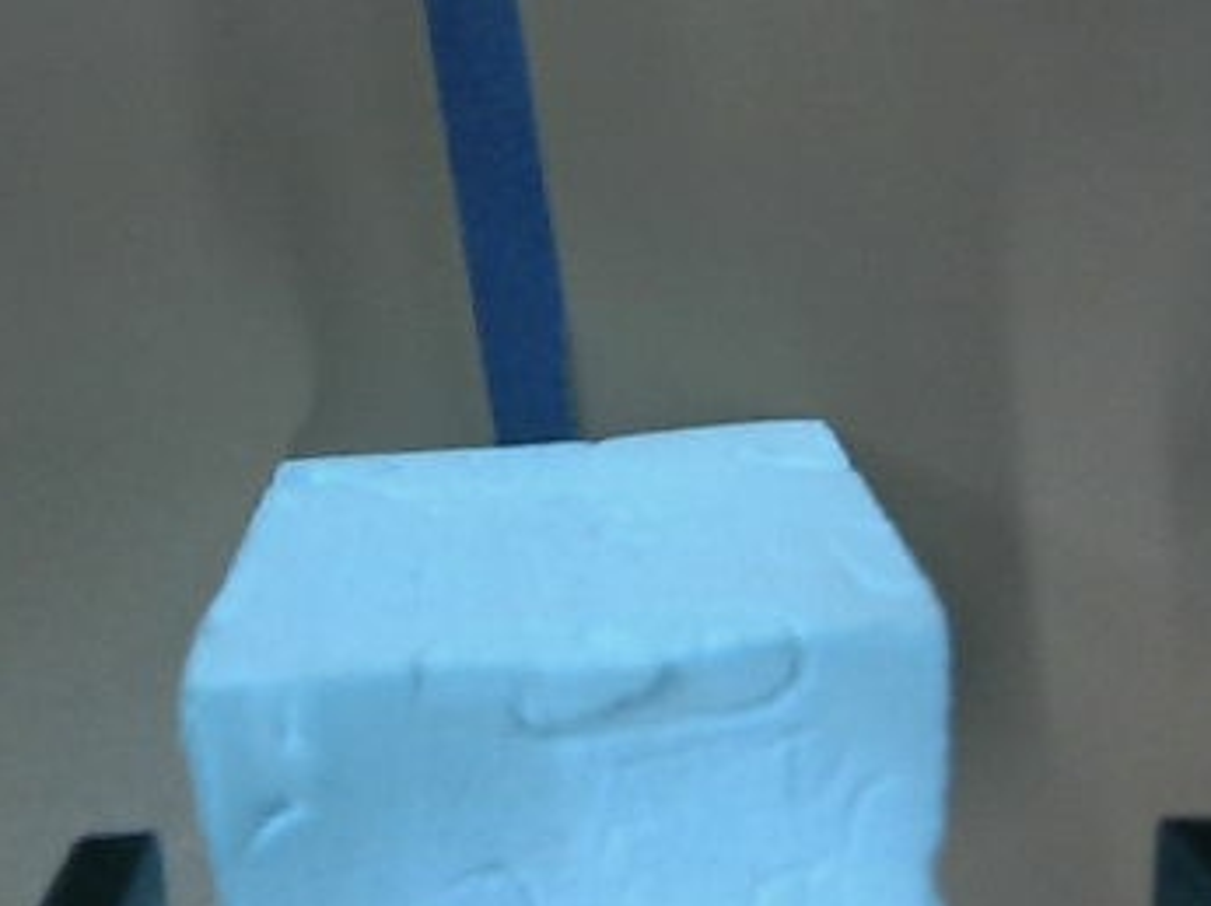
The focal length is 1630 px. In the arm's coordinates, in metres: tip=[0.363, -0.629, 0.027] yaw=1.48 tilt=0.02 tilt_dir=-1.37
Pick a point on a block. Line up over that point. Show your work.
Block: pixel (572, 729)
Where the gripper would land: (648, 862)
Error right in the picture: about -0.007 m
Error up in the picture: about 0.028 m
Picture right, in the arm's axes = (cos(yaw), sin(yaw)) = (cos(1.48), sin(1.48)) = (0.091, 0.996)
Picture up, in the arm's axes = (-sin(yaw), cos(yaw)) = (-0.996, 0.091)
Move = error right * picture right + error up * picture up = -0.007 * (0.091, 0.996) + 0.028 * (-0.996, 0.091) = (-0.029, -0.004) m
New position = tip + move = (0.363, -0.629) + (-0.029, -0.004) = (0.334, -0.633) m
Length of the move = sqrt((-0.029)^2 + (-0.004)^2) = 0.029 m
Lined up already (within 0.02 m)? 0.029 >= 0.02, so no
